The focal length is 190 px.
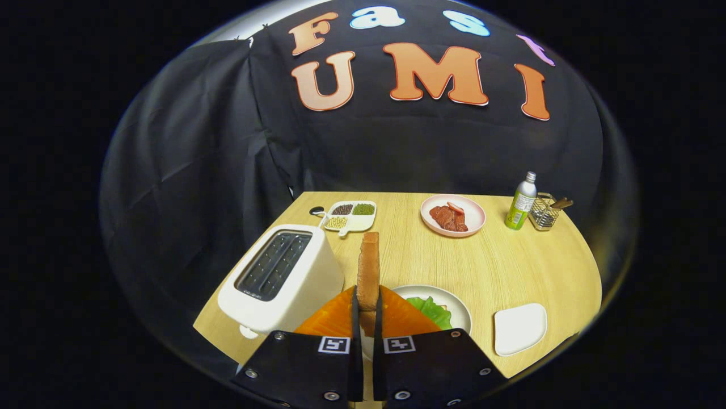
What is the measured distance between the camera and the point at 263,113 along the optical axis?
0.755 m

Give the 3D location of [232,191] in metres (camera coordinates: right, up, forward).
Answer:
(-0.703, 0.123, 0.773)

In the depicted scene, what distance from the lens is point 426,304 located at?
29.5cm

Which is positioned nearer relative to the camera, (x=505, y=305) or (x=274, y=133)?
(x=505, y=305)

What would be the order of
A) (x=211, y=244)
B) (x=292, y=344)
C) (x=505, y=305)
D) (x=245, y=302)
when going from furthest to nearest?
(x=211, y=244) > (x=505, y=305) > (x=245, y=302) > (x=292, y=344)

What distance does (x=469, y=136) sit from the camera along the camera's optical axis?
591 millimetres

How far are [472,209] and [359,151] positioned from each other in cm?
56.1

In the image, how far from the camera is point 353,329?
80mm

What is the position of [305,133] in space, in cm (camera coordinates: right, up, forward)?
(-32.0, 46.4, 83.6)

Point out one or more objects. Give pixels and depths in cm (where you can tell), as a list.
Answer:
- wooden table (510,267): 33.9 cm
- green-labelled bottle (521,201): 39.3 cm
- small white tray (520,328)
- white toaster (281,278): 21.3 cm
- wire basket (544,211)
- white plate (458,304): 27.4 cm

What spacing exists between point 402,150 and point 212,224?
101.1 centimetres

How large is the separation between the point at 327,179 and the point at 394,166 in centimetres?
38.5

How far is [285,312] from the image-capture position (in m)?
0.161

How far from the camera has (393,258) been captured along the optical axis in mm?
438

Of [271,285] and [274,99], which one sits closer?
[271,285]

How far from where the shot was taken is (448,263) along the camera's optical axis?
39.7cm

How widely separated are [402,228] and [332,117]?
0.638 meters

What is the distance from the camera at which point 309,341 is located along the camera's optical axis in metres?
0.060
